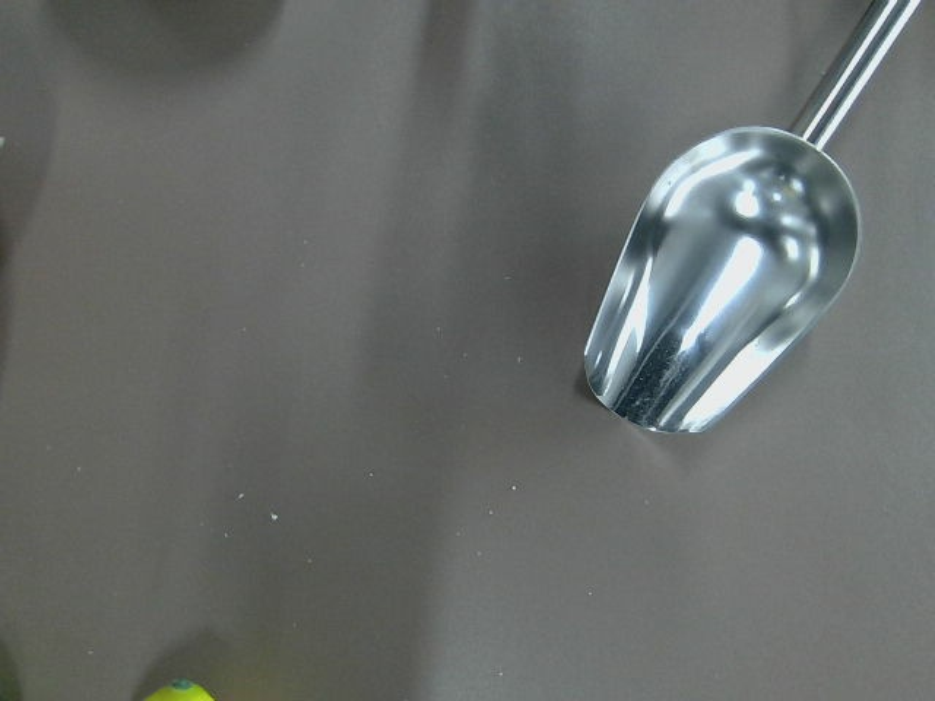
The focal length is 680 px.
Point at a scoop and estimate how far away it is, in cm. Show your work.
Location: (723, 278)
Edges: (674, 160), (858, 253)
Size in the image = sqrt((858 - 674)**2 + (253 - 160)**2) = 206 px
True size ~ 9.2 cm
Distance = focal length * true size / size in the image = 680 * 9.2 / 206 = 30.4 cm
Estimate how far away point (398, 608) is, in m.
0.32
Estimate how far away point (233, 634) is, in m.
0.32
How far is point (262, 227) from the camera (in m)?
0.35
